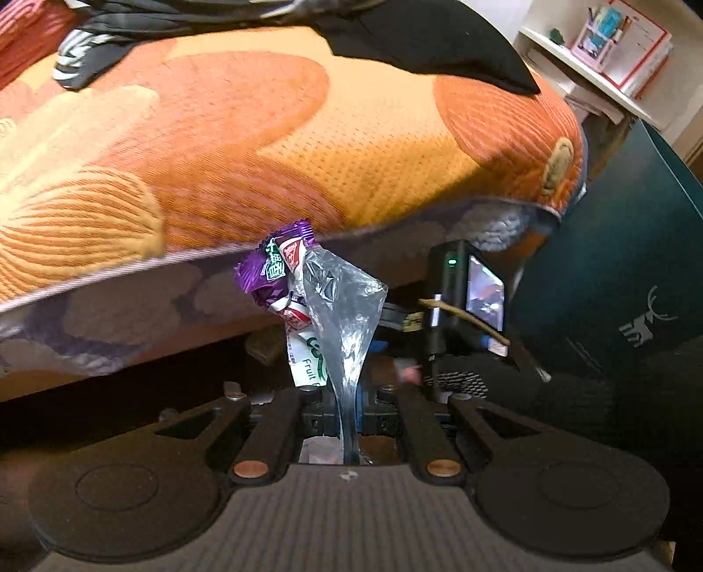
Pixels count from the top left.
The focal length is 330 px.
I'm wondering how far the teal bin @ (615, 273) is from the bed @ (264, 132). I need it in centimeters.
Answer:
Straight line: 31.7 centimeters.
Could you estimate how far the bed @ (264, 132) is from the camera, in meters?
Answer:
I'd estimate 0.175 meters.
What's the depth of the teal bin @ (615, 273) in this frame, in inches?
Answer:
I'd estimate 9.2 inches.
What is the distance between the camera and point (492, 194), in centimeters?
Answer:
Somewhere near 27.5 centimeters.
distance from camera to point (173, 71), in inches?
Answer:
It's roughly 7.3 inches from the lens.
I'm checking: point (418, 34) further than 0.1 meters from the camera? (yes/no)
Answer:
yes
